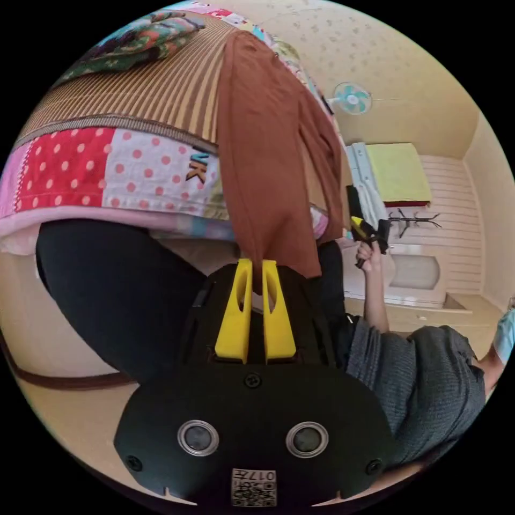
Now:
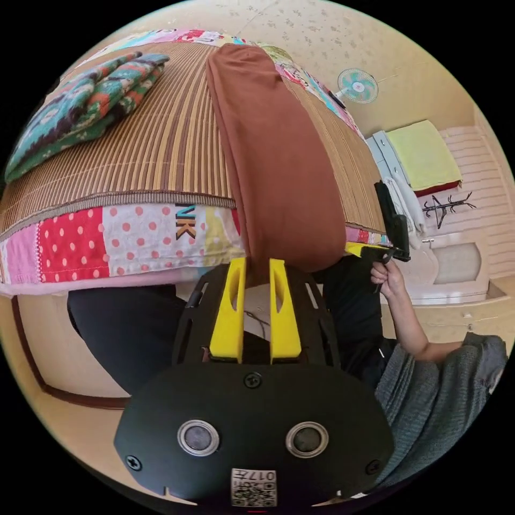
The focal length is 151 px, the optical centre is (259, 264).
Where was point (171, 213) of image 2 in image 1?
[186, 154]
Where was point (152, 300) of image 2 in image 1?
[145, 242]
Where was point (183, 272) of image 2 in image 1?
[179, 219]
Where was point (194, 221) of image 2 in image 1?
[206, 168]
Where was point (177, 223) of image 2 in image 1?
[190, 165]
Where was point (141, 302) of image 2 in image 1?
[133, 241]
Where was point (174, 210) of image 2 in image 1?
[190, 152]
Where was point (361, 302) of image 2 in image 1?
[329, 283]
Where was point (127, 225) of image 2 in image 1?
[138, 152]
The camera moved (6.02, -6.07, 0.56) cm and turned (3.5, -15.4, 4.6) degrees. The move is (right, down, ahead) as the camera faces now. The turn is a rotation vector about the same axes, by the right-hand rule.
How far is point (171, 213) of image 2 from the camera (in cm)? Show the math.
In image 1: (186, 154)
Lens distortion: too large to triangulate
Depth by eye ≈ 18.2 cm
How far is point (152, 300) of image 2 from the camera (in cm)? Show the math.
In image 1: (145, 242)
Lens distortion: too large to triangulate
Depth by eye ≈ 18.6 cm
